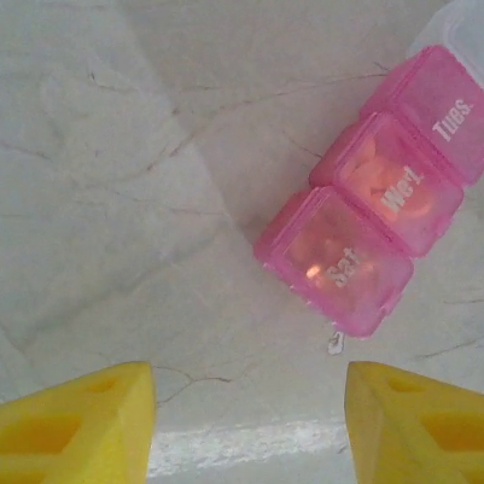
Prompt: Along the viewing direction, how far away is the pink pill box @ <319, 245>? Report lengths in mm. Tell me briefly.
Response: It's 129 millimeters away.

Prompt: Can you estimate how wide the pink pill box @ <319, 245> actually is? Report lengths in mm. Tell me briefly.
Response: 28 millimeters

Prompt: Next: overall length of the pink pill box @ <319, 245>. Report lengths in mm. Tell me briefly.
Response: I'd put the pink pill box @ <319, 245> at 42 millimeters.

